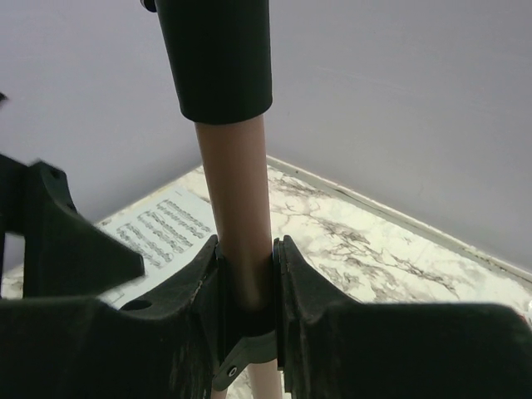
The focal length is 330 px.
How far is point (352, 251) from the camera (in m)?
0.555
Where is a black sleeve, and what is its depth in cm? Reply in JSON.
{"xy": [217, 39], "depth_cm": 6.7}
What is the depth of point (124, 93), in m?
0.640
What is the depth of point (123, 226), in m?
0.639
